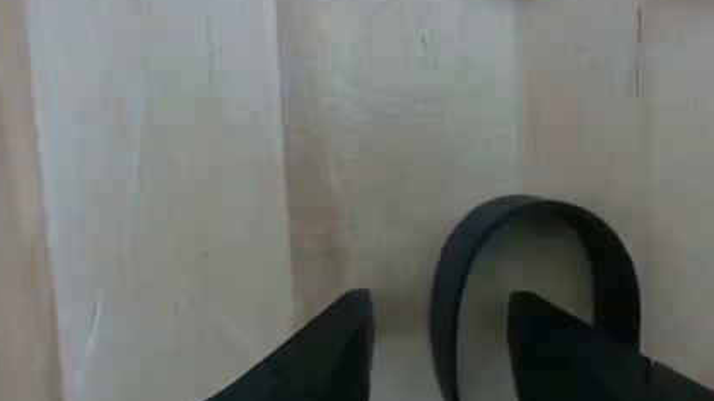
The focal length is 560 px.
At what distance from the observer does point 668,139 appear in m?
0.11

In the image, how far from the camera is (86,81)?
3.97 inches

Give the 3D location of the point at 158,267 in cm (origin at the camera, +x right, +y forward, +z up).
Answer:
(-3.6, 10.4, -1.2)

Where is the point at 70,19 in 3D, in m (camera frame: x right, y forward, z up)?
(-0.050, 0.100, 0.032)

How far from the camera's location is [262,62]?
4.05 inches

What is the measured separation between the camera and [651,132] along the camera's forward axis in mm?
109

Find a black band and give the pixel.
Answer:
(532, 249)

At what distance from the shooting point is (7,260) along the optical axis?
0.334ft

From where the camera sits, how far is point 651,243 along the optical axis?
0.363 ft

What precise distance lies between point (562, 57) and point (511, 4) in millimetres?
14

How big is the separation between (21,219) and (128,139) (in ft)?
0.08

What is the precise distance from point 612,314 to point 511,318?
2.3cm

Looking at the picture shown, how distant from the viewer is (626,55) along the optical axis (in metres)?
0.11

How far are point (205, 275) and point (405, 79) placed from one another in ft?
0.17

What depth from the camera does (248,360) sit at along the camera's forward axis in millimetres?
106
